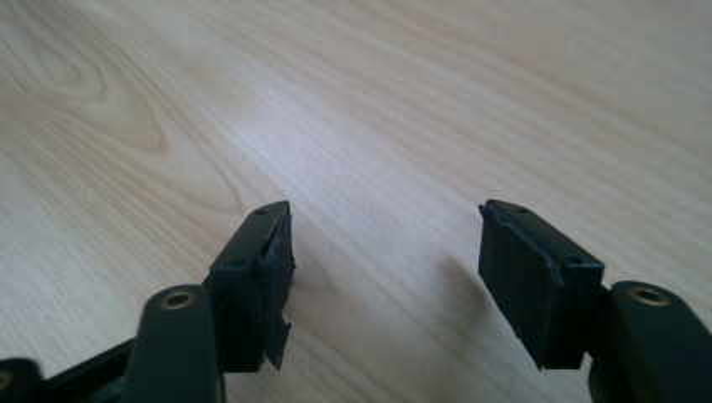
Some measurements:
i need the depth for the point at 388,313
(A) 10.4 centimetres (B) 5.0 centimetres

A

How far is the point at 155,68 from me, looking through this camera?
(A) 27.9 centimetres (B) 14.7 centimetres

B

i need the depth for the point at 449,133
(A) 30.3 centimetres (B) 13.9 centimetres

B

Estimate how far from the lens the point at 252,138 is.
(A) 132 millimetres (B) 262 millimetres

A

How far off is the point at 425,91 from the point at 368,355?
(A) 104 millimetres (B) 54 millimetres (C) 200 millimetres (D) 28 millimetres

A

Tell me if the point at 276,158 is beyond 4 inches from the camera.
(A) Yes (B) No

A

